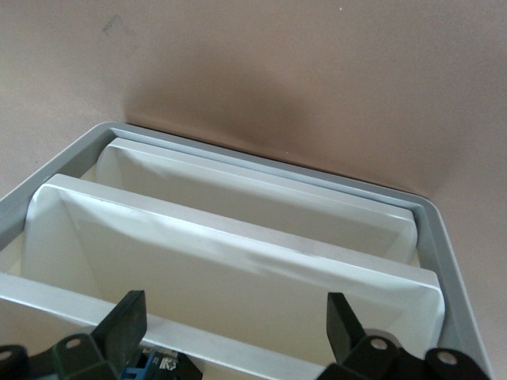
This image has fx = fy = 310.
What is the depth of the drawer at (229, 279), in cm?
18.4
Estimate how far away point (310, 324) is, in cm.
22.4
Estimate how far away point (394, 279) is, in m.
0.174
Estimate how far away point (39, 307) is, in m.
0.151
